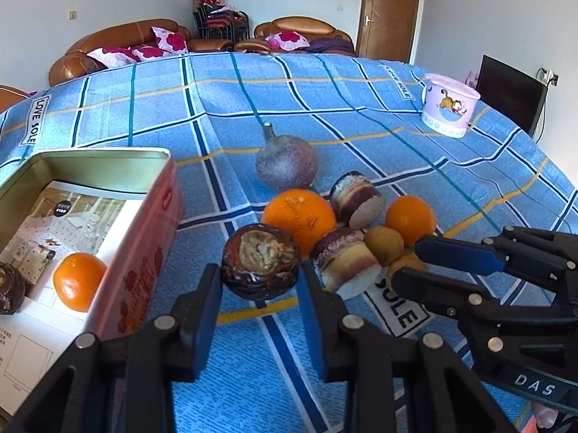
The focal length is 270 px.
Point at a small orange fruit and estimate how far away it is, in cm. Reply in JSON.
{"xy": [78, 274], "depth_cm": 11.1}
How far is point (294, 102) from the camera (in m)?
0.356
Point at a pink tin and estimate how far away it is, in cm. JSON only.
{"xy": [449, 100], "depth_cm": 31.7}
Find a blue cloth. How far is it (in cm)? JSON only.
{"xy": [258, 410], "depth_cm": 9.6}
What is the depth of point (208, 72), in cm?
35.5
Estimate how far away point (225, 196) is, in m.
0.208
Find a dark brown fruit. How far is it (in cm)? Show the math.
Location: (260, 256)
Edges: (253, 300), (267, 225)
Apparent size = √((267 - 253)² + (300 - 225)²) = 76 px
Physical size ≈ 3.4 cm
Distance = focal length · physical size / apparent size = 270 · 3.4 / 76 = 12.1 cm
